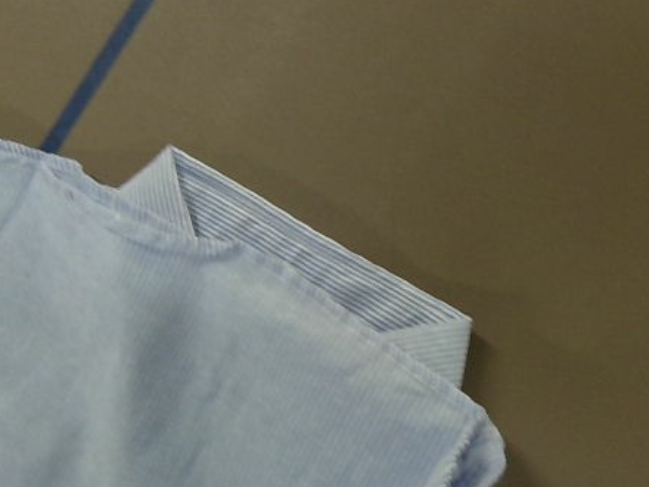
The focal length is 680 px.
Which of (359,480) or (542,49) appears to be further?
(542,49)

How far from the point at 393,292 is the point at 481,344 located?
0.045 metres

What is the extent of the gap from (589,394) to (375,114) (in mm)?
155

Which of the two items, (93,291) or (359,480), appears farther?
(93,291)

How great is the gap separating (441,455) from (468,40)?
0.183m

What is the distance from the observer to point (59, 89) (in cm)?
35.1

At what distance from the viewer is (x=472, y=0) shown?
313 mm

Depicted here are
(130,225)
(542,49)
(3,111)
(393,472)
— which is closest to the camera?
(393,472)

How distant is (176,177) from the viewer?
0.327m

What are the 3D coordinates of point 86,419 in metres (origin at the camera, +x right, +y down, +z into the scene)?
(-0.113, 0.084, 0.325)

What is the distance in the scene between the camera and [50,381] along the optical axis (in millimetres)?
332

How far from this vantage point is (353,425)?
28.4cm

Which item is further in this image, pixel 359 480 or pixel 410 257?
pixel 410 257

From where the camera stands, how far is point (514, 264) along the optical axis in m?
0.297

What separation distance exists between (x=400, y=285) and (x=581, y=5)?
148 mm

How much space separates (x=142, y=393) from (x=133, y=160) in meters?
0.113

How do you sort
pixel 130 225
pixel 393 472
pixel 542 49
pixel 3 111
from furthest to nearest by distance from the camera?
pixel 3 111 > pixel 130 225 > pixel 542 49 > pixel 393 472

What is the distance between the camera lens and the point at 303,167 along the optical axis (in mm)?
321

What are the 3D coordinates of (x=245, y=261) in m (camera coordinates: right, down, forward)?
(-0.035, 0.008, 0.305)

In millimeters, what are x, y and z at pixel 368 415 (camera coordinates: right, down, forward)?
(18, 72, 282)

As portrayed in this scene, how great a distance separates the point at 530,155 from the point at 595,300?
0.069 meters

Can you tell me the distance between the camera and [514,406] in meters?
0.291

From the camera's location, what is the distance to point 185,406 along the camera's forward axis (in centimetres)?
31.2
